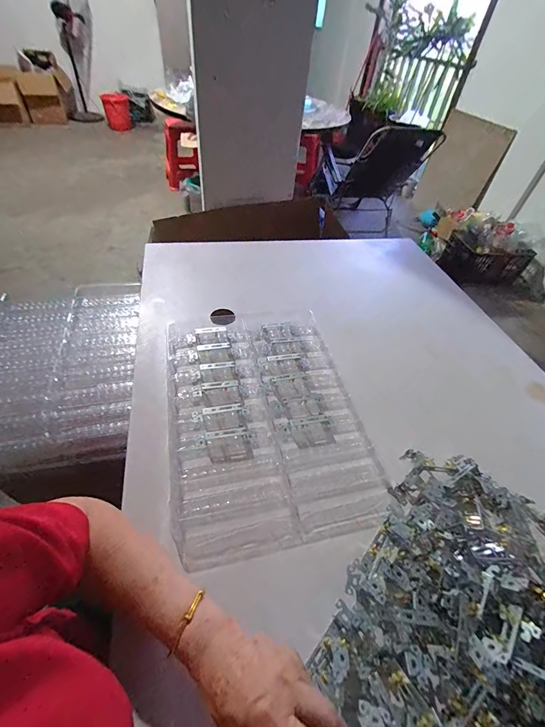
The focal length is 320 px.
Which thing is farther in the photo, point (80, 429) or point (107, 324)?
point (107, 324)

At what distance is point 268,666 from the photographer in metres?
0.286

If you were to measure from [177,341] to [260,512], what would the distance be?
400mm

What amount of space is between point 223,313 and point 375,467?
468mm

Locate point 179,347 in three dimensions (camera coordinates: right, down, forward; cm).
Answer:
(-20.1, -3.5, 68.9)

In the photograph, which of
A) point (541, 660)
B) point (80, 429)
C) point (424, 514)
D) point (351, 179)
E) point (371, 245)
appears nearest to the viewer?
point (541, 660)

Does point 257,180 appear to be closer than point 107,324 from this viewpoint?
No

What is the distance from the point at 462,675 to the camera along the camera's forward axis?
1.137 feet

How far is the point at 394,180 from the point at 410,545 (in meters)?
2.610

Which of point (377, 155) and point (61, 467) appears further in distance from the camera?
point (377, 155)

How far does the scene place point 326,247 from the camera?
1028 mm

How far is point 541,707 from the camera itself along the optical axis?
32.2cm

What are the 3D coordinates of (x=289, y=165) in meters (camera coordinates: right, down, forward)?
(0.106, -1.218, 1.960)

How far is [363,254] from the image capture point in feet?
3.382

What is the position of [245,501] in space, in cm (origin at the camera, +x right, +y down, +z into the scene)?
(-4.1, 21.1, 48.6)

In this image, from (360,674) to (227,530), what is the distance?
0.222 metres

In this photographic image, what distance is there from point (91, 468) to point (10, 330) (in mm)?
398

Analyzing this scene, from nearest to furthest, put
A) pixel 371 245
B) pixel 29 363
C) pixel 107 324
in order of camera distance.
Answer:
pixel 29 363
pixel 107 324
pixel 371 245

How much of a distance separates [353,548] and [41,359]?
75.6 cm

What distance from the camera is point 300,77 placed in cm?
160.4

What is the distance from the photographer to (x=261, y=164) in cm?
188.9

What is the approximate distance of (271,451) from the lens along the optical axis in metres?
0.543

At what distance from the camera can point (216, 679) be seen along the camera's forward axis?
285 millimetres
